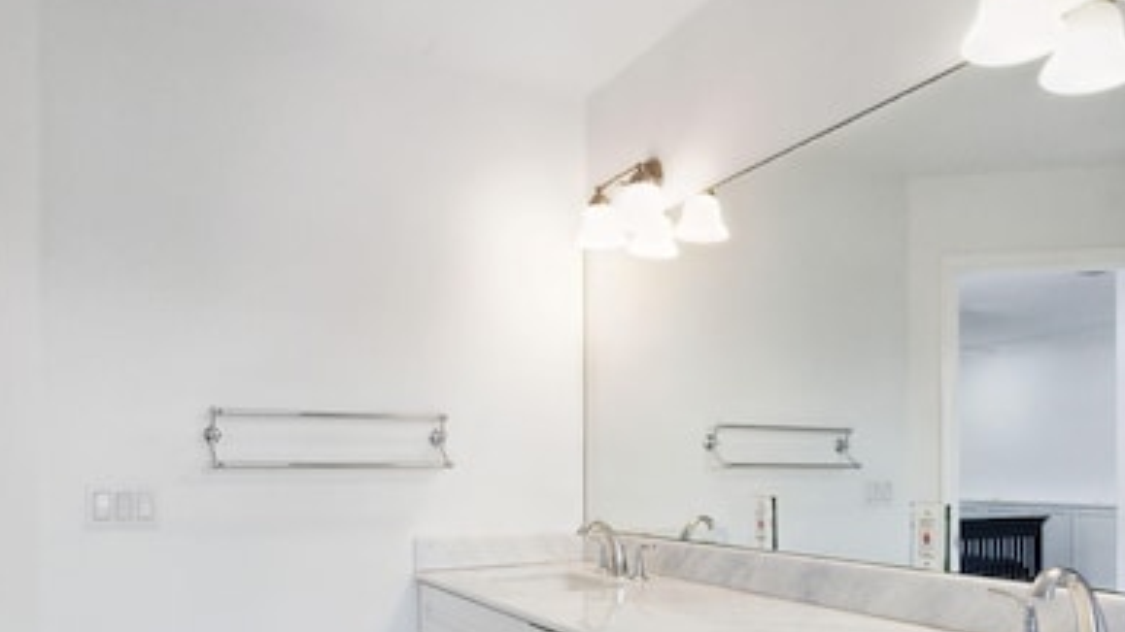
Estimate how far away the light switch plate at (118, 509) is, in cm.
219.5
